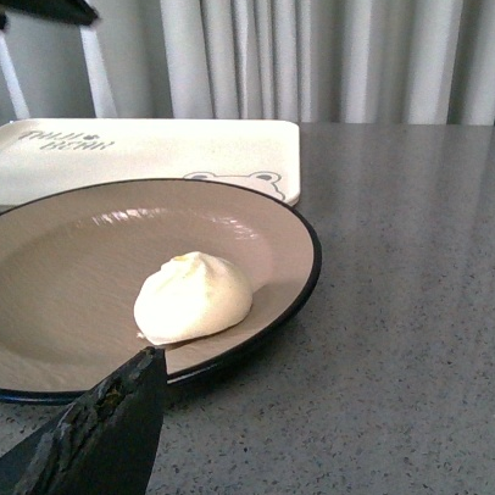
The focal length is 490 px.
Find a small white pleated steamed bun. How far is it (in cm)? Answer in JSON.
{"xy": [193, 296], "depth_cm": 23.1}
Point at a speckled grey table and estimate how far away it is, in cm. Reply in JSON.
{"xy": [472, 261], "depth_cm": 38.5}
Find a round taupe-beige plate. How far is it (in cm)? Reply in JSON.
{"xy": [45, 279], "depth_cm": 30.3}
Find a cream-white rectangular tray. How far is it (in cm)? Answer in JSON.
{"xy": [106, 156], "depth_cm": 56.6}
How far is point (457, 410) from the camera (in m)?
0.252
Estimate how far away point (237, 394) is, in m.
0.258
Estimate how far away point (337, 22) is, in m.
0.670
